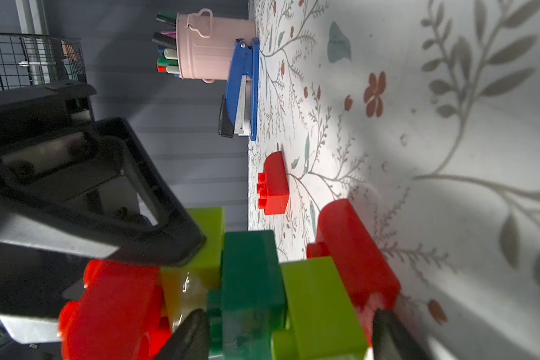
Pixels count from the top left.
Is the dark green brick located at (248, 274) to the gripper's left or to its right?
left

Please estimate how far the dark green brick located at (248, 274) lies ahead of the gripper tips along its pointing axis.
0.7 cm

